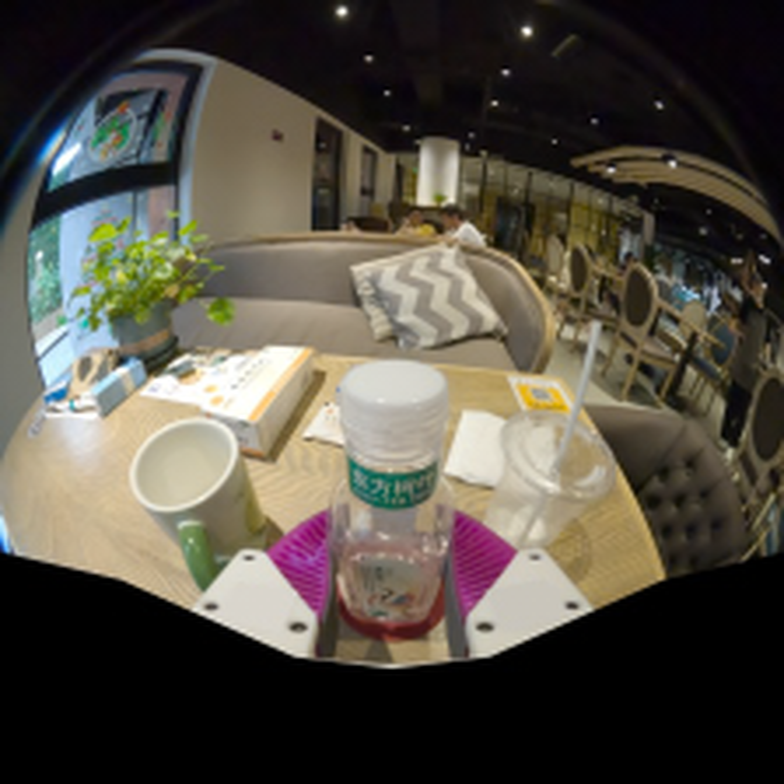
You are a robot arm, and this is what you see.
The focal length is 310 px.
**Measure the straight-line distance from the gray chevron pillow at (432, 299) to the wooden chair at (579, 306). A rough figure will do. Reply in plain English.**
I get 2.05 m.

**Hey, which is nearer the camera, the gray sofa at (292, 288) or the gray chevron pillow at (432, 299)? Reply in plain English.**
The gray chevron pillow is closest.

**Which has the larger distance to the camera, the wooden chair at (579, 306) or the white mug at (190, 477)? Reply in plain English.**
The more distant is the wooden chair.

